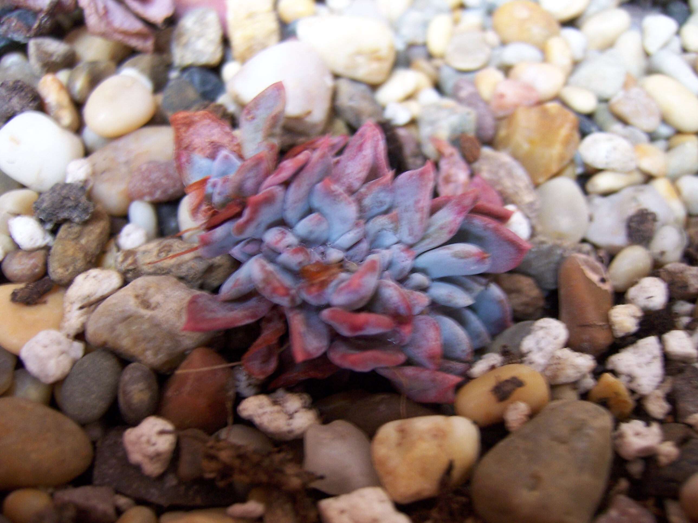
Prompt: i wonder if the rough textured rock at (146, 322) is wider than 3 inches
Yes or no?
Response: No

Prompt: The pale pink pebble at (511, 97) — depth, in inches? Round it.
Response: 8 inches

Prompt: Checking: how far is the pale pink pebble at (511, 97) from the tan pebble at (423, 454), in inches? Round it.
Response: 5 inches

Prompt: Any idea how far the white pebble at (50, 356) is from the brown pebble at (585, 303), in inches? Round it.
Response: 5 inches

